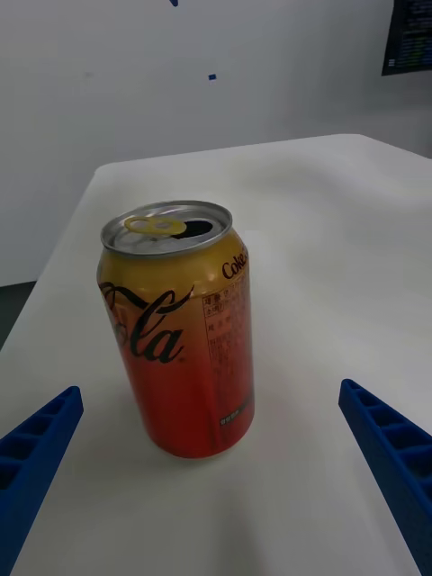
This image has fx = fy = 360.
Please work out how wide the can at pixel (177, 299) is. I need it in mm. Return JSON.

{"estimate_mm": 61}

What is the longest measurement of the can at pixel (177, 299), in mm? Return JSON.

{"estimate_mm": 129}

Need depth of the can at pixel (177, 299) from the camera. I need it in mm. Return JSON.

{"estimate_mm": 129}

